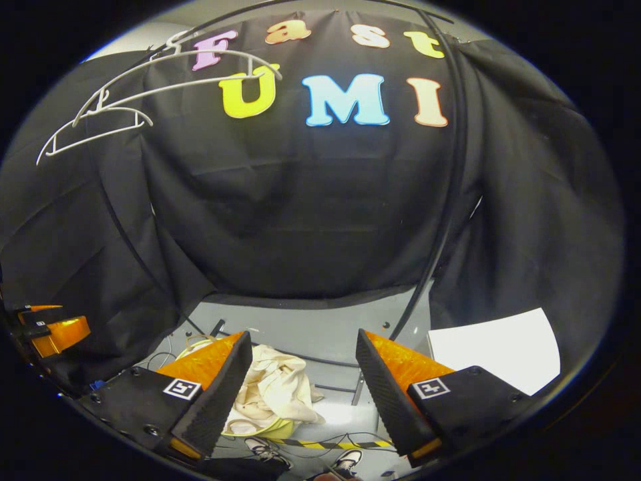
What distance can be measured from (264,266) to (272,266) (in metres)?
0.046

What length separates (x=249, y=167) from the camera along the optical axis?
81.8 cm

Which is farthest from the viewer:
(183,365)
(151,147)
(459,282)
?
(459,282)

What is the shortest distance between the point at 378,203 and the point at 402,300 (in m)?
0.718

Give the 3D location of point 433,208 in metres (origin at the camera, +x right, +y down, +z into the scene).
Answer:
(0.553, -0.178, 0.935)

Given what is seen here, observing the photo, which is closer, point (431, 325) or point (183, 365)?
point (183, 365)

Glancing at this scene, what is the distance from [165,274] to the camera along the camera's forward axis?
910 millimetres

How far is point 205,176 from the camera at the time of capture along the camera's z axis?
81.1 cm

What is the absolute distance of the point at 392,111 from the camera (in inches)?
27.50

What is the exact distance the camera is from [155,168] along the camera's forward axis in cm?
74.1

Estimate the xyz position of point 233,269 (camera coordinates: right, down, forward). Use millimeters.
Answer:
(-469, 177, 1074)

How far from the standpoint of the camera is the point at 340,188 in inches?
34.67

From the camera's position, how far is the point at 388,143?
2.554 feet

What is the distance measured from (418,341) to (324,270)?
695mm

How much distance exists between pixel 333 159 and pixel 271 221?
0.414 metres

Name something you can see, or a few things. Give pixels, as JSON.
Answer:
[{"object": "yellow-black floor tape", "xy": [336, 445]}, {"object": "hangers", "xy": [143, 93]}, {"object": "hamper", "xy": [497, 347]}]

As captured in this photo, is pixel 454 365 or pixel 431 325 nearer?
pixel 454 365

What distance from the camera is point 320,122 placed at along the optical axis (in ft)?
2.424
